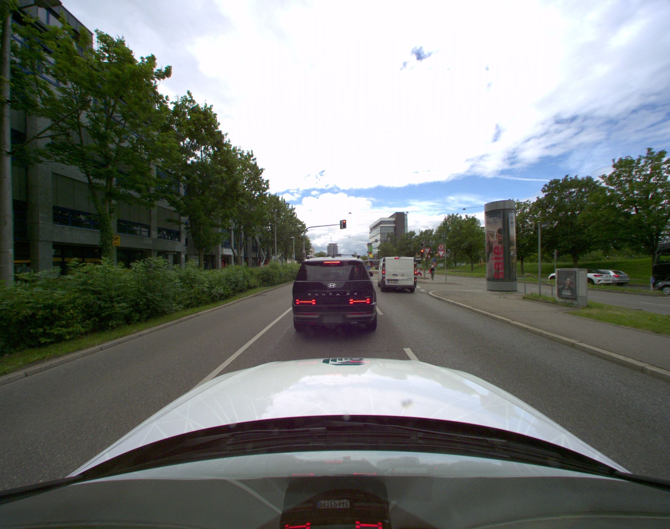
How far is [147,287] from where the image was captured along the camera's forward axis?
292 inches

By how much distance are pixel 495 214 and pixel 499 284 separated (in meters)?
3.67

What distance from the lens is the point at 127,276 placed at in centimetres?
642

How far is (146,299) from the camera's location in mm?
7146

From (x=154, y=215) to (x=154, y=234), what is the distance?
1598 millimetres

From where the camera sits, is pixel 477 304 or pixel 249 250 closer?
pixel 477 304

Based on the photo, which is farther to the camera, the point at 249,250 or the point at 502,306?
the point at 249,250

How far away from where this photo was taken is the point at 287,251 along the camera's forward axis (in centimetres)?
5178

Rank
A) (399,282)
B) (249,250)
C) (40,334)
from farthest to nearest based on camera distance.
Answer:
(249,250), (399,282), (40,334)

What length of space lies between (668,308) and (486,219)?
9.60 metres

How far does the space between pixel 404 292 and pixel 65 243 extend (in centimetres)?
1910

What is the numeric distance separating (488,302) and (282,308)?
24.3ft

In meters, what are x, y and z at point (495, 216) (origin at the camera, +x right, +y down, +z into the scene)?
(8.36, -2.46, 13.48)

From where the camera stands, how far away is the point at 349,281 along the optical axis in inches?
197

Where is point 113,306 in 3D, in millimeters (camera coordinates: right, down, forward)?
(-5435, 1038, 6033)

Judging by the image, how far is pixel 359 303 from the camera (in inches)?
199

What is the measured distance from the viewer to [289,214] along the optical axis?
4510cm

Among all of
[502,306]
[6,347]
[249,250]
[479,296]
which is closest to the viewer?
[6,347]

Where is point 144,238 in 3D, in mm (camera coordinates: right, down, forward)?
(-15282, -1937, 19633)

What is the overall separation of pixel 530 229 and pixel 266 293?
111 feet

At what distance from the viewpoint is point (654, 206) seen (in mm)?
20141

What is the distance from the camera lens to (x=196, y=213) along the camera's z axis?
17.5 meters

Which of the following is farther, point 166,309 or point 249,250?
point 249,250
